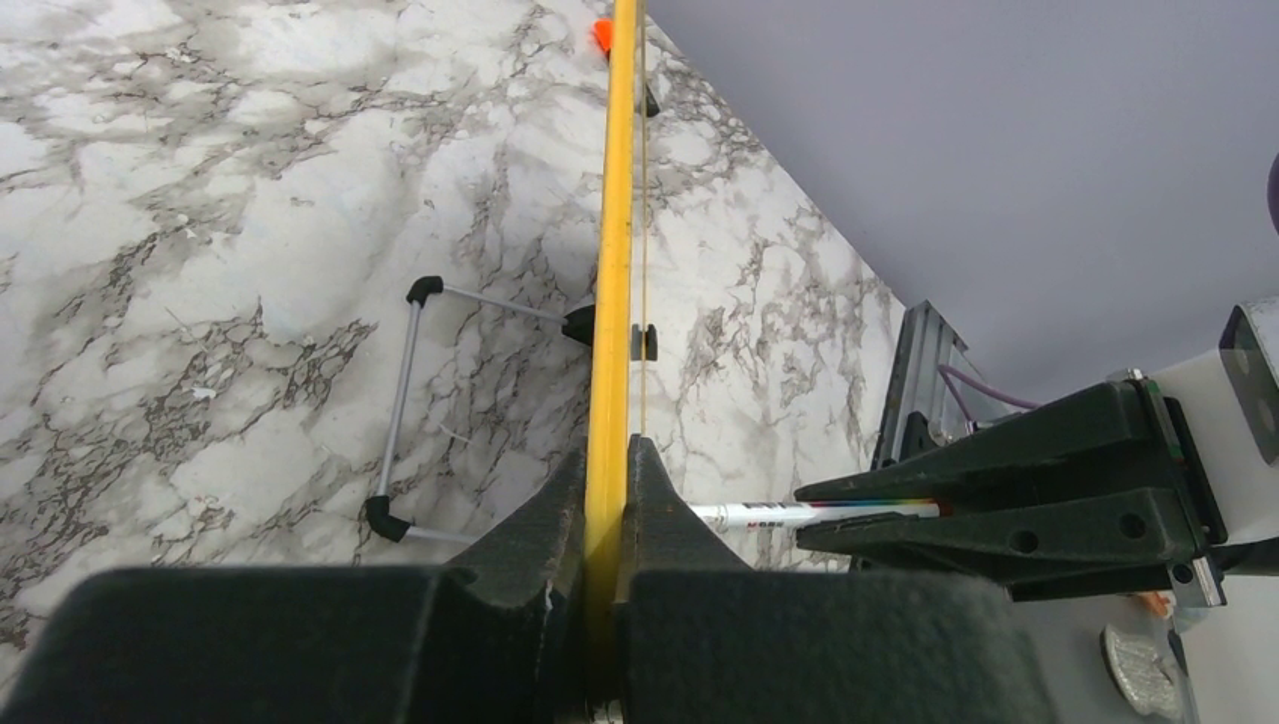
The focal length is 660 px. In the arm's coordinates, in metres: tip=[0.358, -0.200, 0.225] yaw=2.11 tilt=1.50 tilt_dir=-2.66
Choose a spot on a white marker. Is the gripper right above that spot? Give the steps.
White marker: at (774, 513)
Where the gripper would land: (358, 634)
Gap right in the picture ≈ 0.112 m
Gap up in the picture ≈ 0.031 m
Picture right, in the arm's axes = (cos(yaw), sin(yaw)) = (cos(2.11), sin(2.11)) = (-0.513, 0.858)
Picture up, in the arm's axes = (-sin(yaw), cos(yaw)) = (-0.858, -0.513)
Move = gap right * picture right + gap up * picture up = 0.112 * (-0.513, 0.858) + 0.031 * (-0.858, -0.513) = (-0.084, 0.080) m
Target = tip + move = (0.358, -0.200) + (-0.084, 0.080) = (0.274, -0.120) m
Distance to move = sqrt((-0.084)^2 + 0.080^2) = 0.116 m
Lined up (within 0.02 m)? 0.116 >= 0.02, so no
